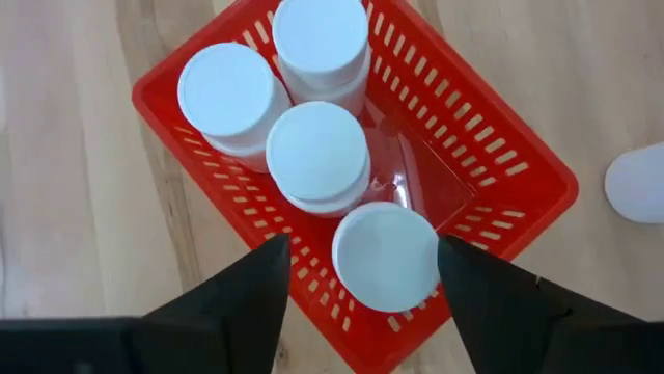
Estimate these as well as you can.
The z-distance from the camera to the red basket seen at (488, 165) is 160 millimetres.
The z-distance from the camera to point (354, 161) is 115 millimetres.
The z-distance from the camera to point (123, 171) is 192 millimetres.
The z-distance from the camera to point (296, 41) is 121 millimetres.
The z-distance from the camera to point (233, 45) is 122 millimetres.
The z-distance from the camera to point (527, 103) is 191 millimetres.
In the comparison between point (294, 84) and point (460, 231), the closer to the camera is point (294, 84).
